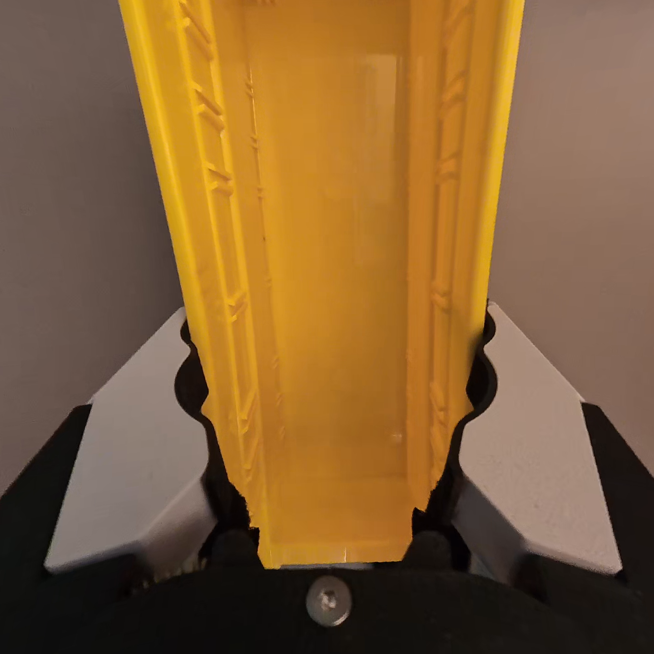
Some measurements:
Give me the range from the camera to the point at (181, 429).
8.1 centimetres.
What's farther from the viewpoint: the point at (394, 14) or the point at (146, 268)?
The point at (146, 268).
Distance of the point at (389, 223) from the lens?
19.8 centimetres.
